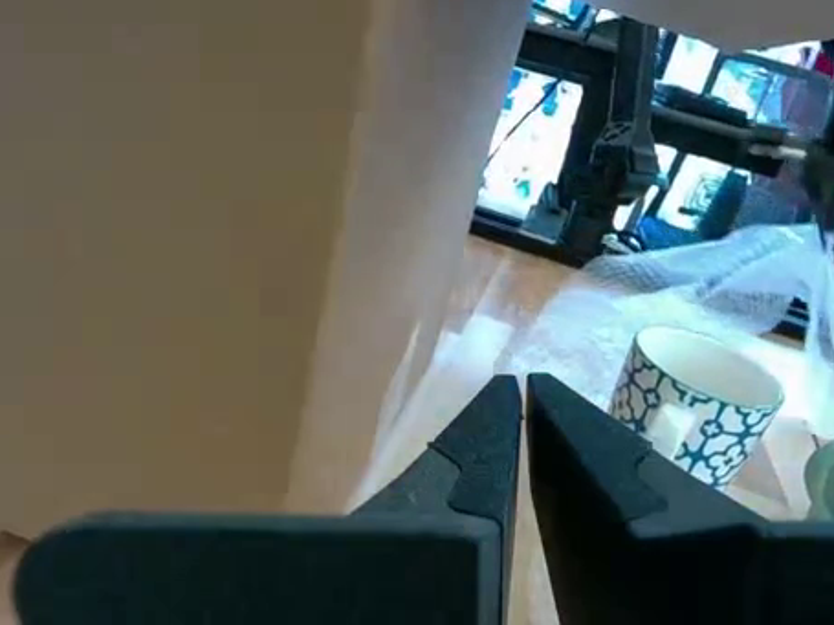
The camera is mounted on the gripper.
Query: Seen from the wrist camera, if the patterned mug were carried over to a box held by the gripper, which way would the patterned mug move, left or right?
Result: Left.
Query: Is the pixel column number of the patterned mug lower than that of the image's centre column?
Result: No.
